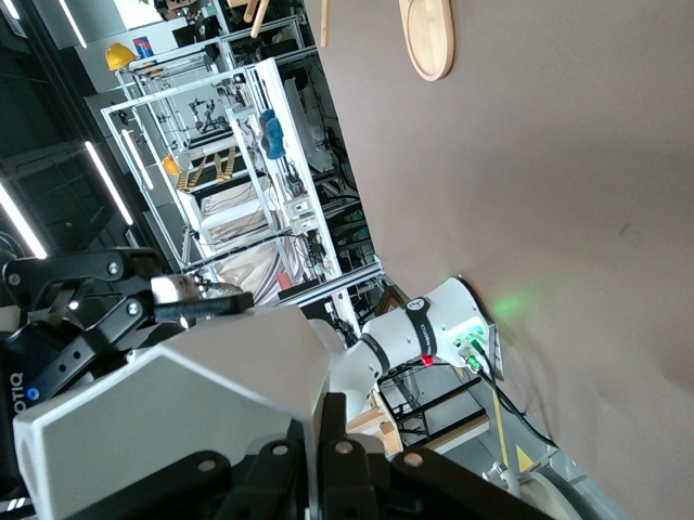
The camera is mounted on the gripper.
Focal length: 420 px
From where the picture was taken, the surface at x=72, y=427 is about 139 mm away.
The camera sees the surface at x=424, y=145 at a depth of 899 mm.
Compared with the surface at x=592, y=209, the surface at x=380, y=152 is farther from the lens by 675 mm.
